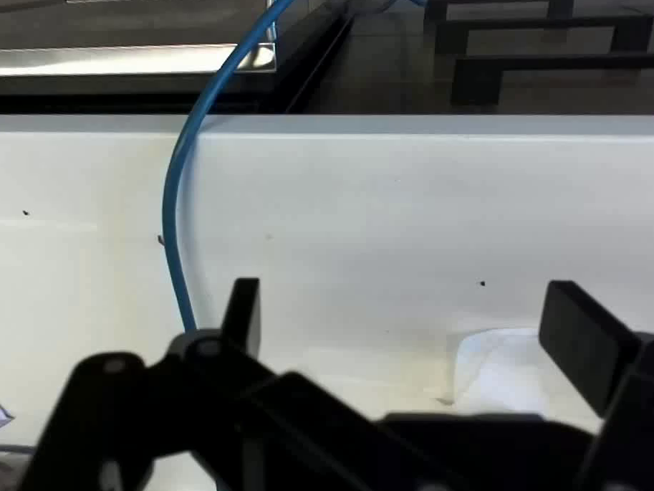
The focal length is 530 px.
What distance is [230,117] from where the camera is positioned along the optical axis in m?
0.339

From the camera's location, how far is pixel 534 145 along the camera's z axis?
1.011 ft

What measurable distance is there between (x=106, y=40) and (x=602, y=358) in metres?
0.382

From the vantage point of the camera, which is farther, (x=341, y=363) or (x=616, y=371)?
(x=341, y=363)

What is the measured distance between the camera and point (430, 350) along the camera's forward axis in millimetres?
387

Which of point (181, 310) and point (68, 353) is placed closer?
point (181, 310)

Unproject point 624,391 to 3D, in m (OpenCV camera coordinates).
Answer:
(0.053, 0.026, 0.097)

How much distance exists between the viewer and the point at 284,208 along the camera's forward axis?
13.55 inches

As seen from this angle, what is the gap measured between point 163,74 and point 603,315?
316 mm

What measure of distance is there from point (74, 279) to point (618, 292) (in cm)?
38.1

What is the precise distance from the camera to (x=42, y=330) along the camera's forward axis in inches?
16.40

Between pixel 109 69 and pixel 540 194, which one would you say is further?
pixel 109 69

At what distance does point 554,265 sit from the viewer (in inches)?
13.54

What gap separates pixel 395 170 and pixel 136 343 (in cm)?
24.8

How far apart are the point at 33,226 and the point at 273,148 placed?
19.1cm

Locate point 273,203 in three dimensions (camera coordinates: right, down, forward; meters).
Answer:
(-0.035, -0.028, 0.343)

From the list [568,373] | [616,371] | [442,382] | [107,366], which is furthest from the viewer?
[442,382]

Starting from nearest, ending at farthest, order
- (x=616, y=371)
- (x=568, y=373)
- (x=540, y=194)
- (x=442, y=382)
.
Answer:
(x=616, y=371) → (x=568, y=373) → (x=540, y=194) → (x=442, y=382)

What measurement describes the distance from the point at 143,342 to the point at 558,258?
0.309 meters

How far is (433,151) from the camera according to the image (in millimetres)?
317

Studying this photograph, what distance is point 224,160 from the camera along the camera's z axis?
1.091ft

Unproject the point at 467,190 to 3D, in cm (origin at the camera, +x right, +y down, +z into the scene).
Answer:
(8.5, -3.4, 32.6)

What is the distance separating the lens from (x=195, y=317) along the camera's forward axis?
15.55 inches
